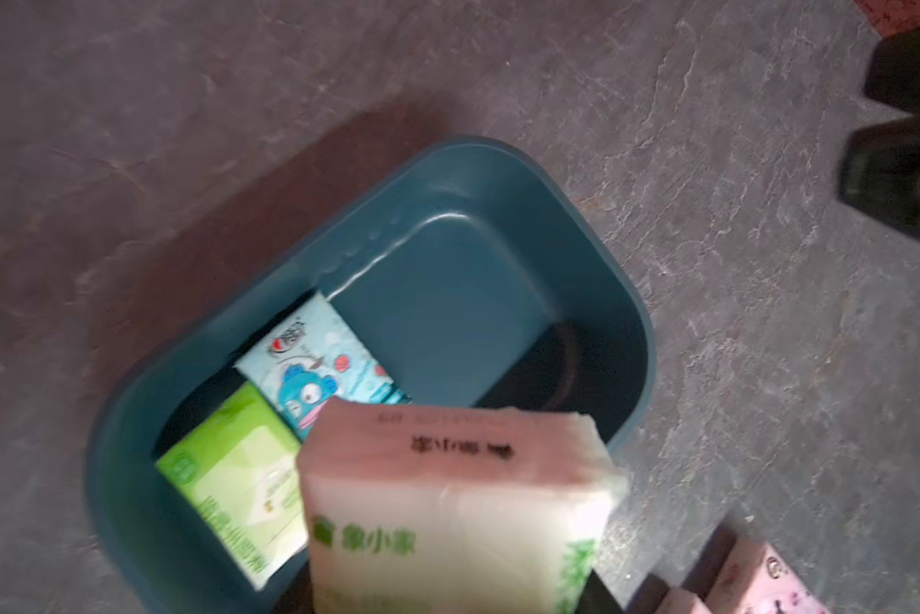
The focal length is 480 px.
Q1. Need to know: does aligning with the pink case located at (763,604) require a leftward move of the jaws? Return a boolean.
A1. false

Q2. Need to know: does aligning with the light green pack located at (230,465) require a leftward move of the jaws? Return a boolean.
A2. true

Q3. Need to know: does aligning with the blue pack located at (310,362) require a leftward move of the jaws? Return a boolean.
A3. true

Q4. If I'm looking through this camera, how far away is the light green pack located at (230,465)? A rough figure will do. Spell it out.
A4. twenty-two centimetres

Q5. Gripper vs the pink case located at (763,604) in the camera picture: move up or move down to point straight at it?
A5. down

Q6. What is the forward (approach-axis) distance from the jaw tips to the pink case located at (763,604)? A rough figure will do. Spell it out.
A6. eleven centimetres

